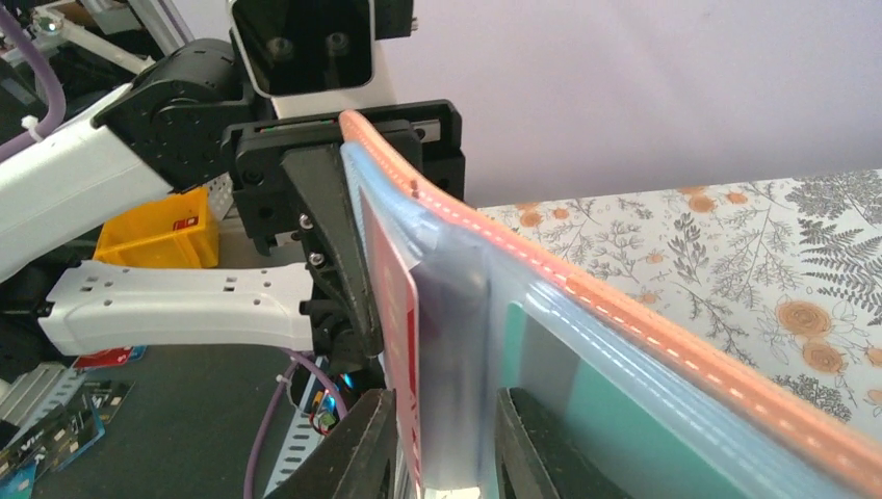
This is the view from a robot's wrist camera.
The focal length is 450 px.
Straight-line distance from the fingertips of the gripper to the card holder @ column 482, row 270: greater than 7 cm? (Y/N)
N
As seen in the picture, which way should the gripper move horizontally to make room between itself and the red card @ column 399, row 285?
right
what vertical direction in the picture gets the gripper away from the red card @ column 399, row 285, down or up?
down
